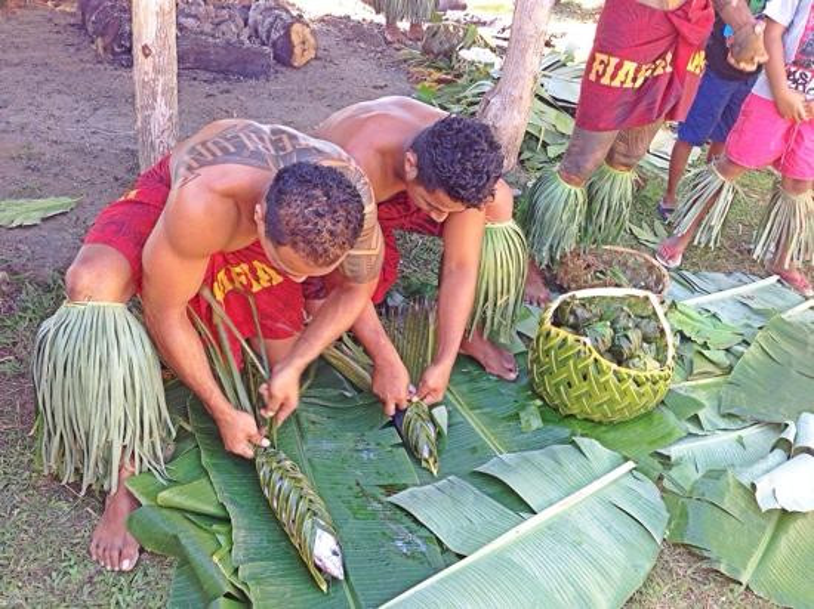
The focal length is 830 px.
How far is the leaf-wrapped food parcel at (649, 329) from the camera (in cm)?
276.8
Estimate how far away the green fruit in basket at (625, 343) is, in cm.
264.6
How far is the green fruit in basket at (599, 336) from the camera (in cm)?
264.1
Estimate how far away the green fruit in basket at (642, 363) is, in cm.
262.1
